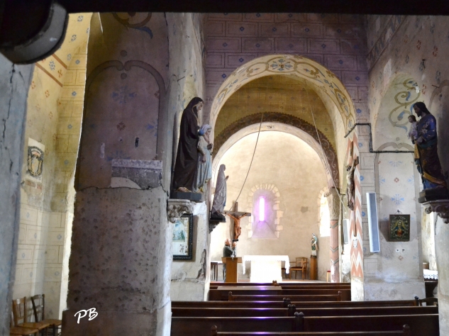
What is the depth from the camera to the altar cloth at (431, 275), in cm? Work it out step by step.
Edges: (423, 274), (438, 274)
True span across the view ≈ 35.1 cm
Span in the image = 438 - 423 = 15 px
Focal length ≈ 420 px
Distance = focal length · true span / span in the image = 420 · 35.1 / 15 = 982.8 cm
